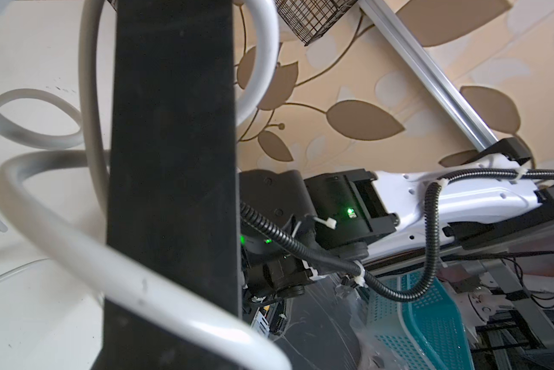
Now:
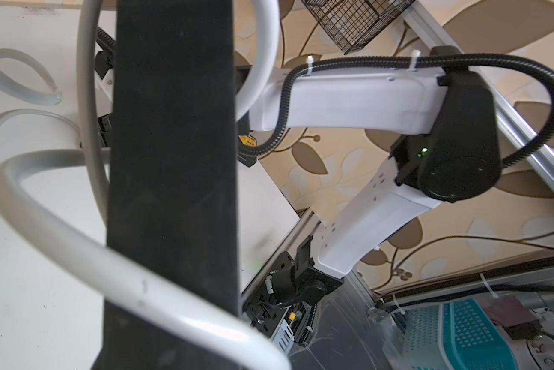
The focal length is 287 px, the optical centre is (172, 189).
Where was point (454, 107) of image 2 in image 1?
moved
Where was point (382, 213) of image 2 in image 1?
moved
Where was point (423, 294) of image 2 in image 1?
[384, 268]
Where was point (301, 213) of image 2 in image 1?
hidden
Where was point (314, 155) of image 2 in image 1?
[279, 143]
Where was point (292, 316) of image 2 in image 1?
[267, 307]
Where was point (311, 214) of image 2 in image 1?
hidden
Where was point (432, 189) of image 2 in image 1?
moved
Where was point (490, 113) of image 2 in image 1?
moved
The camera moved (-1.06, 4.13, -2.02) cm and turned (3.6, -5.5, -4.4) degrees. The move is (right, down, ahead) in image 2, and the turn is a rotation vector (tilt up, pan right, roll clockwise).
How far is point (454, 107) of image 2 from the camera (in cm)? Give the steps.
In image 1: it moved, so can't triangulate
Estimated depth ≈ 25.5 cm
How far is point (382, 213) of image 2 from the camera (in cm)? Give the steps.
In image 1: it moved, so can't triangulate
Estimated depth ≈ 35.1 cm
